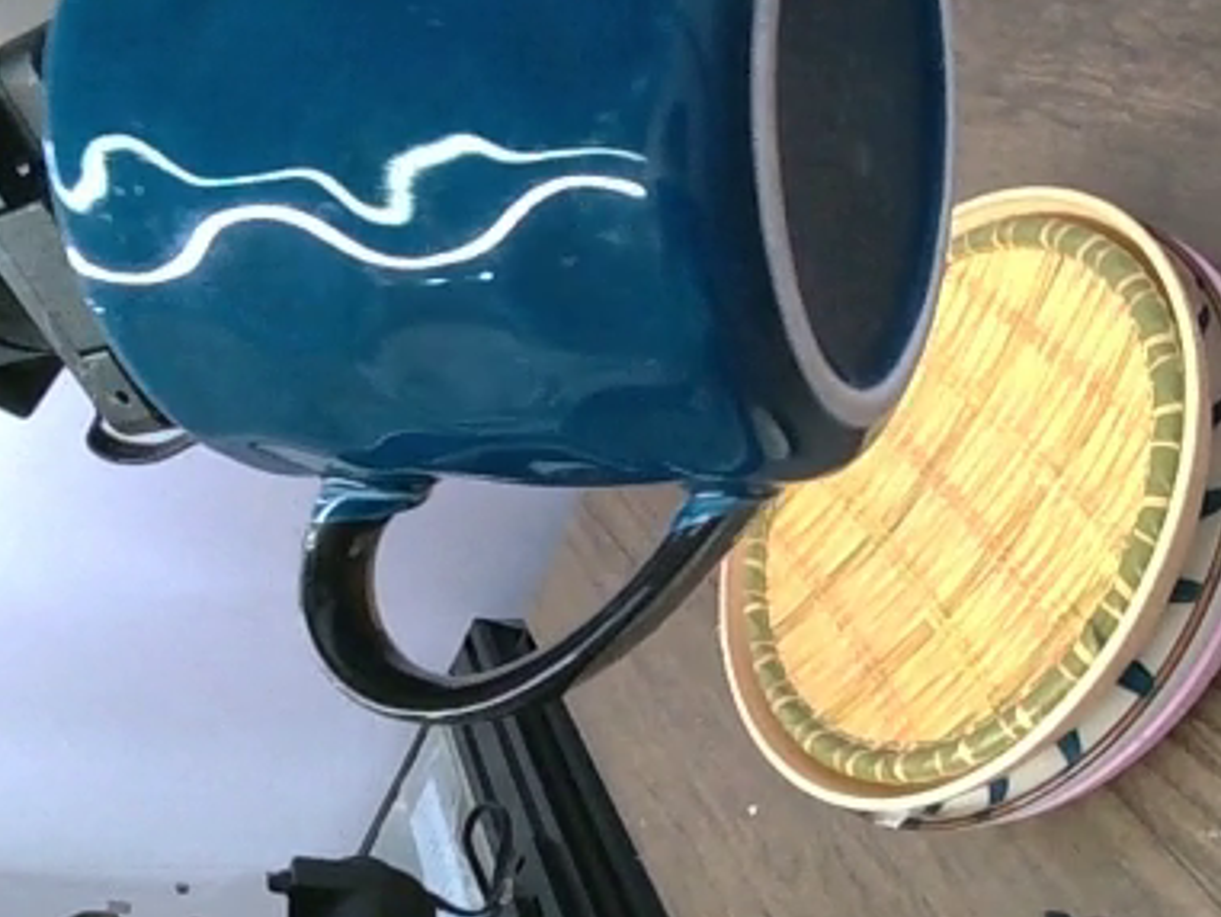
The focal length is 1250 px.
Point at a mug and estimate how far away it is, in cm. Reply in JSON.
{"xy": [498, 104], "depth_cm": 11.8}
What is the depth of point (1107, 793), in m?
0.363
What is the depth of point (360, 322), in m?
0.136
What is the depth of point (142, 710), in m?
0.797
